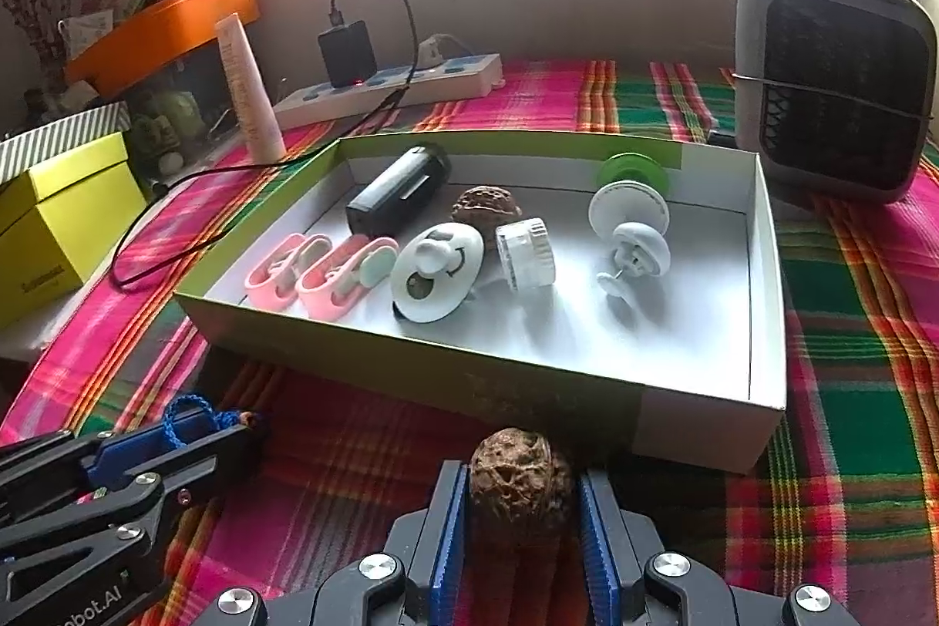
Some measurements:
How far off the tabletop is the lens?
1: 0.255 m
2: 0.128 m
2: 0.128 m
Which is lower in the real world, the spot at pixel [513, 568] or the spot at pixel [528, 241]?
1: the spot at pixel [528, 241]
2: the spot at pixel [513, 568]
2: the spot at pixel [513, 568]
